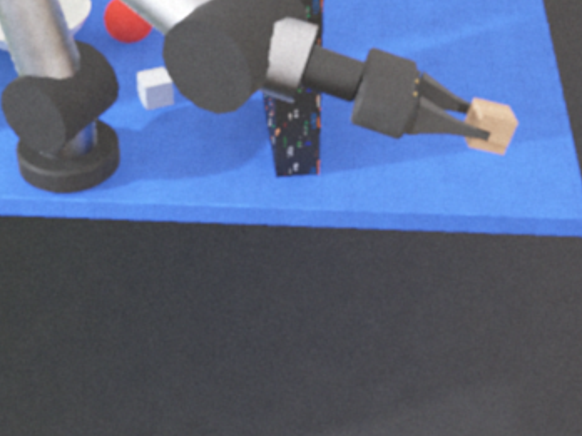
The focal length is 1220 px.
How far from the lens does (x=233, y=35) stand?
3.646 feet

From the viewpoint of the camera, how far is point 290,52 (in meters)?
1.146

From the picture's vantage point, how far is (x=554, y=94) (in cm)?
168.1

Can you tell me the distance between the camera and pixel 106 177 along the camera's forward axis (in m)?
1.521

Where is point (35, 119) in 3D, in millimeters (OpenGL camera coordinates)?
(-307, 119, -1451)

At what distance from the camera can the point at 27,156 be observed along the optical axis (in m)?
1.511

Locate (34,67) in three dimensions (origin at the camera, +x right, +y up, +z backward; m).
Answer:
(-0.305, 0.179, -1.429)

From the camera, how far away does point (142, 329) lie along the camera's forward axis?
2.493 m

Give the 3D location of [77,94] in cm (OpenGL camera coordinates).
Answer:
(-25.6, 14.9, -144.6)

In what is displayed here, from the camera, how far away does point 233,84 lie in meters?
1.140

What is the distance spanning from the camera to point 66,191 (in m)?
1.501

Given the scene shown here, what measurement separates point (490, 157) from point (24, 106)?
0.589 meters

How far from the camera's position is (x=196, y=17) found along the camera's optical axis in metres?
1.121
